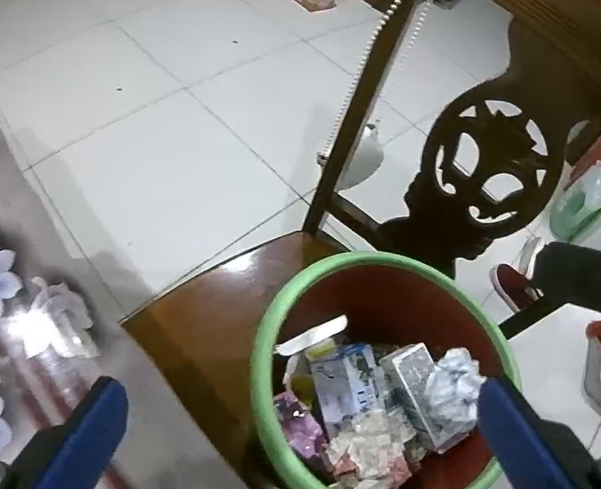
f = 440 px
Give the depth of the point at (x=96, y=246) relative to the camera. [cm] Leave out the unit.
106
Tell me the distance from the viewpoint to the point at (x=474, y=485). [cm] Leave out the unit.
29
How much is the distance from the point at (x=96, y=246) to the point at (x=81, y=341), in cm? Leave out the unit.
91
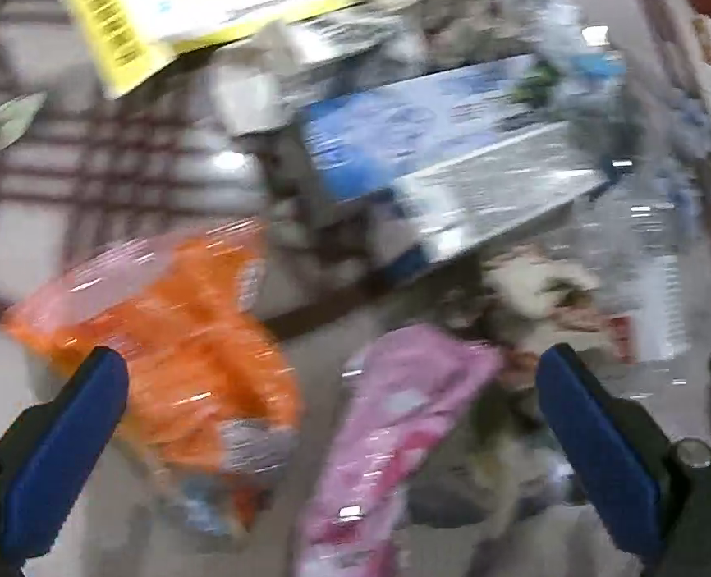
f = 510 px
Give the depth of the point at (x=223, y=382) relative to the camera. [cm] Leave out the unit.
17
Tell me the distance from the viewpoint to the point at (x=558, y=564). [cm] Leave out the unit.
24
How much is the distance from the point at (x=327, y=528) to the point at (x=359, y=434), in cm? Leave out the unit.
4
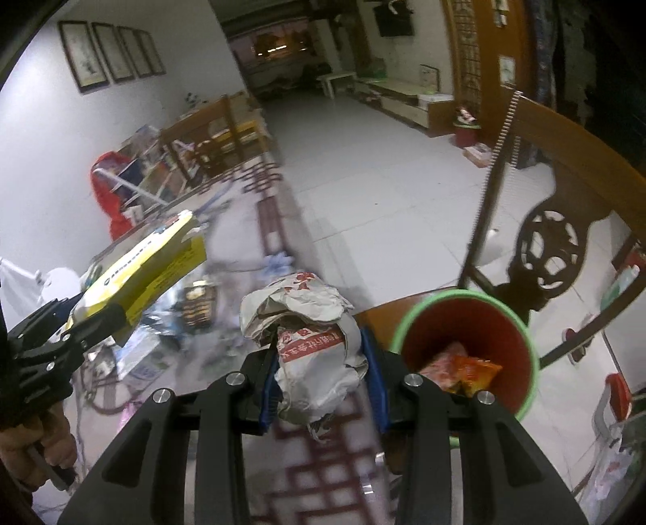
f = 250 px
Give the depth of the point at (x=421, y=333) relative to the camera. [cm] Leave out the unit.
40
Tell me the distance from the viewpoint to the point at (x=385, y=295). [cm] Leave out the unit.
115
How much is the distance from the point at (x=289, y=109) to the point at (x=309, y=135), in cm? Leave out the unit.
172
